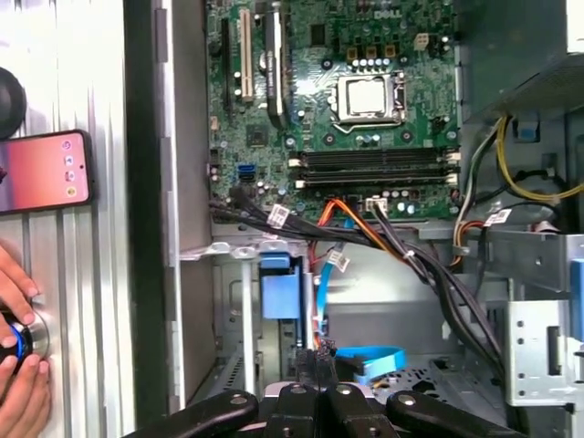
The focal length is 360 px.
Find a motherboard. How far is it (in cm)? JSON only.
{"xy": [333, 91], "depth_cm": 35.4}
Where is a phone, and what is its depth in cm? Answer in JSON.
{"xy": [46, 169], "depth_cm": 37.7}
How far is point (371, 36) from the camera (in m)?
0.352
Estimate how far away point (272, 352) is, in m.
0.224
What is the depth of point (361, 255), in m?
0.372
